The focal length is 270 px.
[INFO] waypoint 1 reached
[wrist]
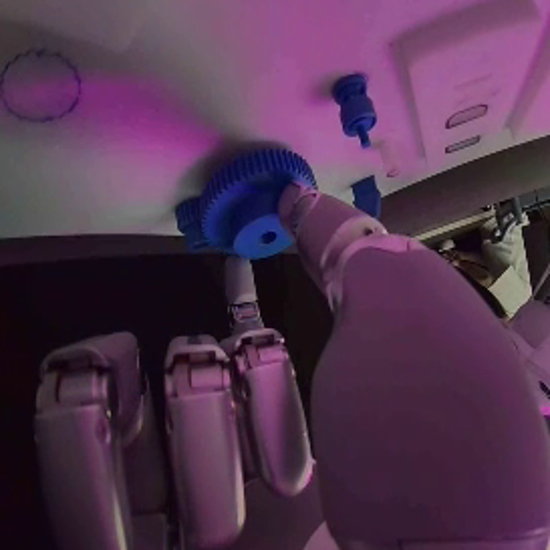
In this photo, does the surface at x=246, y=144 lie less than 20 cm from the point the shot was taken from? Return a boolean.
True

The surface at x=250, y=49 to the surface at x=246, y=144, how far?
I'd say 4.8 cm.

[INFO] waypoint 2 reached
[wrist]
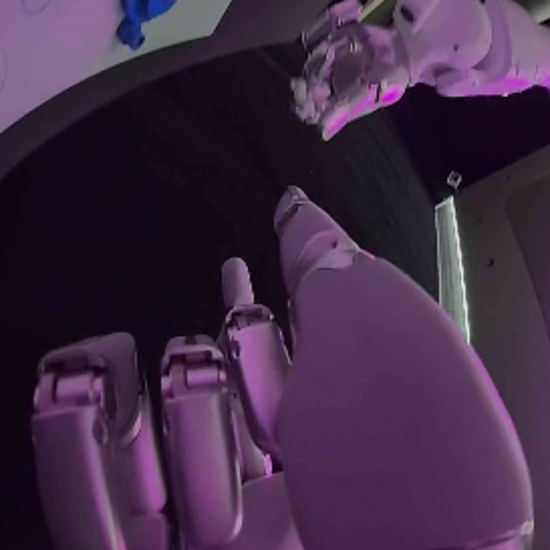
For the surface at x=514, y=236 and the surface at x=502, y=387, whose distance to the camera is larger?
Looks like the surface at x=514, y=236.

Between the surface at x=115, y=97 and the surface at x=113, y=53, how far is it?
I get 8.1 cm.

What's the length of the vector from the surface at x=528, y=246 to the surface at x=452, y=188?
That's roughly 141.7 cm.

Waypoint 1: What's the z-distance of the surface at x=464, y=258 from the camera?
Its depth is about 163.7 cm.

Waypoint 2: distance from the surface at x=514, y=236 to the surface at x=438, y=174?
About 134.5 cm apart.

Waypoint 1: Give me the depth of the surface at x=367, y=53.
Estimated at 8.0 cm.

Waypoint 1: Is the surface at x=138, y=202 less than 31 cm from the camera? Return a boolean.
True

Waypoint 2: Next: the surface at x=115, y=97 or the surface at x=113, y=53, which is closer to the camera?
The closer one is the surface at x=113, y=53.

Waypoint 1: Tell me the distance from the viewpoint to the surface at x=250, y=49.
About 7.2 cm from the camera.

